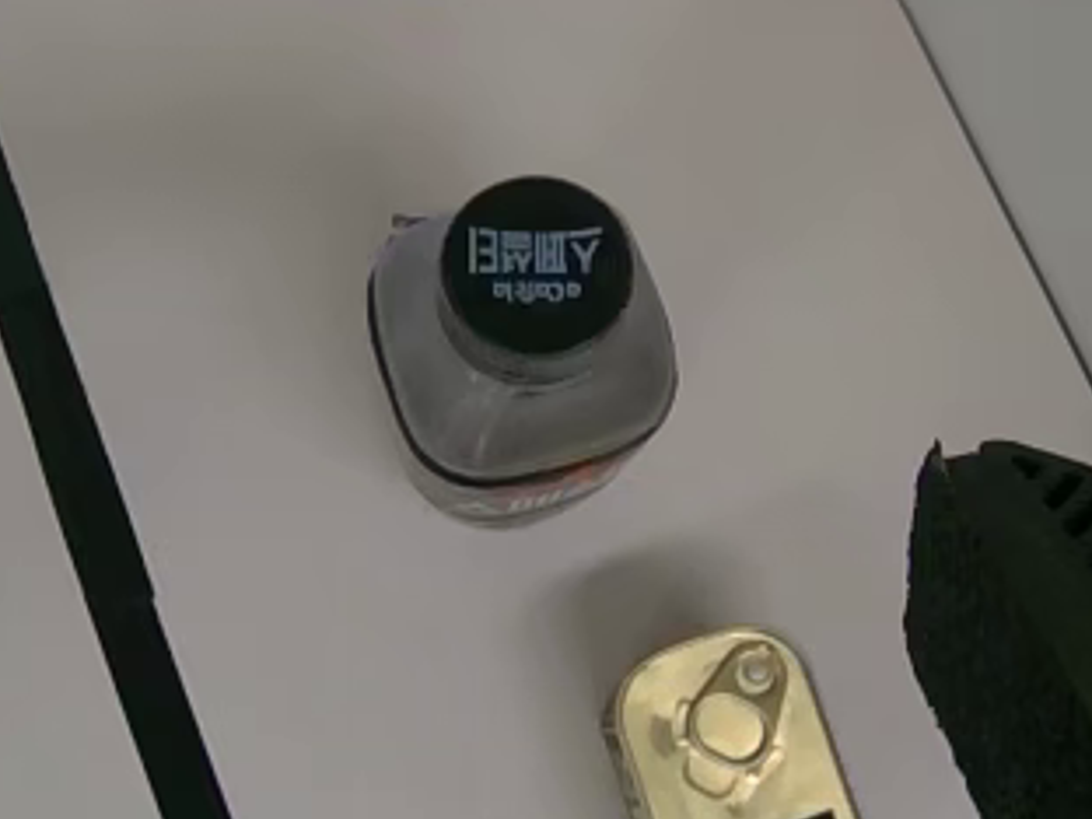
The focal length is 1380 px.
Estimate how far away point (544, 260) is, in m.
0.274
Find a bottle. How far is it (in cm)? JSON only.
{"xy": [523, 348], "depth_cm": 27.0}
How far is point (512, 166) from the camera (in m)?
0.453
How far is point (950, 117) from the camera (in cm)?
46.8
